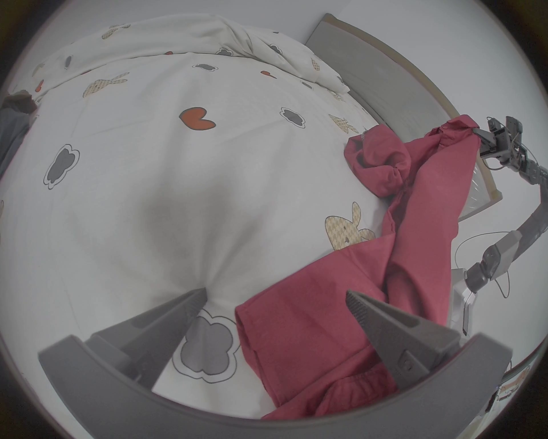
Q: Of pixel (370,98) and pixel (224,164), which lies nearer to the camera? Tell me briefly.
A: Between pixel (224,164) and pixel (370,98), the nearer to the camera turns out to be pixel (224,164).
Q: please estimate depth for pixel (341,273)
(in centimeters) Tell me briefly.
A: In this image, the depth of pixel (341,273) is roughly 11.2 cm.
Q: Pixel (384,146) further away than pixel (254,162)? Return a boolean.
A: true
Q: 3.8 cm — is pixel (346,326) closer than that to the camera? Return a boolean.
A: false
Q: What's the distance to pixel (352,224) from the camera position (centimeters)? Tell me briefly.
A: In camera coordinates, pixel (352,224) has a depth of 15.7 cm.
